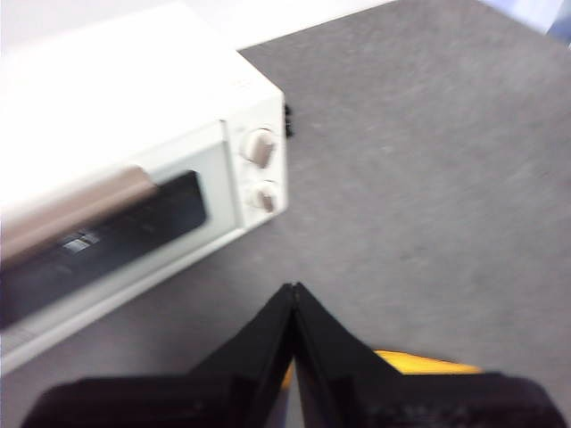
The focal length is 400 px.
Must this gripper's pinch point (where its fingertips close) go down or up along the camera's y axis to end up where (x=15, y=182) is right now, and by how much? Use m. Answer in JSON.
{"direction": "up", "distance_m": 0.054}

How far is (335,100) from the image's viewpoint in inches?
27.91

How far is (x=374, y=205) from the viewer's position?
0.56 metres

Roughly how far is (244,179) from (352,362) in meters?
0.36

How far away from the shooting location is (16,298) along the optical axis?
1.180 feet

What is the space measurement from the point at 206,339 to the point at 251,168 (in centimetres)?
19.3

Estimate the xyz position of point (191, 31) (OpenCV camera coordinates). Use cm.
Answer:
(-10.9, -19.8, 44.0)

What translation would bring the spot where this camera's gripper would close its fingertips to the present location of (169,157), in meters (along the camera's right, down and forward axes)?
(-0.106, -0.079, 0.226)

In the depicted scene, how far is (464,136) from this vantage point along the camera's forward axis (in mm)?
649

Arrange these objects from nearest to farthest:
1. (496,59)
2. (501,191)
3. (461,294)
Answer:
(461,294)
(501,191)
(496,59)

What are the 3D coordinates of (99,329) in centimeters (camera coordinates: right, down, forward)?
(-21.5, 12.8, 45.4)

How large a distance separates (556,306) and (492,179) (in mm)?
200

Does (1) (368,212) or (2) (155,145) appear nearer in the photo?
(2) (155,145)

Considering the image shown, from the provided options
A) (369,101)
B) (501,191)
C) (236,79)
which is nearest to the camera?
(236,79)

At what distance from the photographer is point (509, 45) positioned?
2.680 feet

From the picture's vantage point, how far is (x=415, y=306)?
47.0 cm

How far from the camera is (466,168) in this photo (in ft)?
1.99

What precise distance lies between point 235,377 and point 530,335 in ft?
1.58

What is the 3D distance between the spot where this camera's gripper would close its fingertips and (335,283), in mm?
373

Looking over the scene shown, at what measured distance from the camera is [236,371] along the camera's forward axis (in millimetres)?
80

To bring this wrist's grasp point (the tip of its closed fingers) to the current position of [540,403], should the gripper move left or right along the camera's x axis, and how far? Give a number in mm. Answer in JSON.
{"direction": "right", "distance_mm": 31}

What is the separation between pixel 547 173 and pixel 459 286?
0.842ft

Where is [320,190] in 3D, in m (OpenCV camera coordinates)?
(0.041, -0.035, 0.581)

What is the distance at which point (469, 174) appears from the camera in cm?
59.9

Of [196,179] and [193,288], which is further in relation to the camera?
[193,288]

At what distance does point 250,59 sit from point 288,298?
751 millimetres

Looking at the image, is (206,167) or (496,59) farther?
(496,59)
